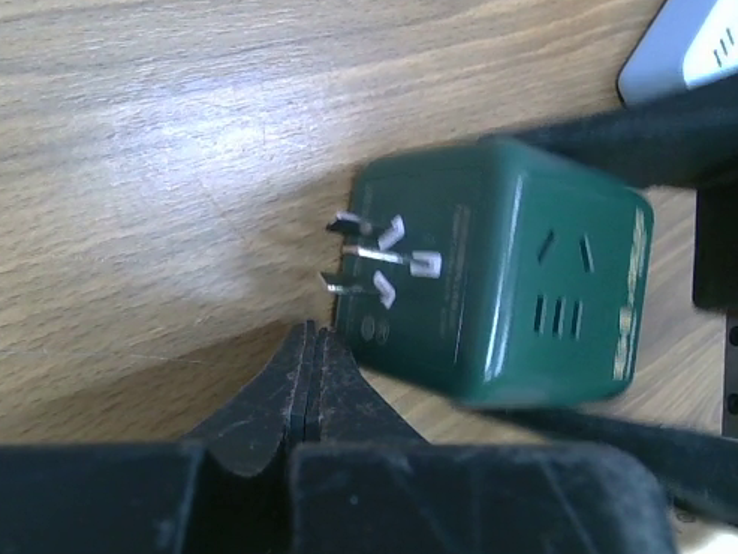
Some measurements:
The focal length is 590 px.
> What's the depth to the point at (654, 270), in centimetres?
I'd say 25.8 cm.
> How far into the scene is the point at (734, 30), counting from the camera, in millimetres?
228 mm or so.
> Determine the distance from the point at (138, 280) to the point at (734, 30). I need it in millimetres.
I get 236 mm.
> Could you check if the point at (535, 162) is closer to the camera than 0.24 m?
Yes
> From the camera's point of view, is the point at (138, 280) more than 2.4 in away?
Yes
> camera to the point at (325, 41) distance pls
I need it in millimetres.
The depth is 155 mm.
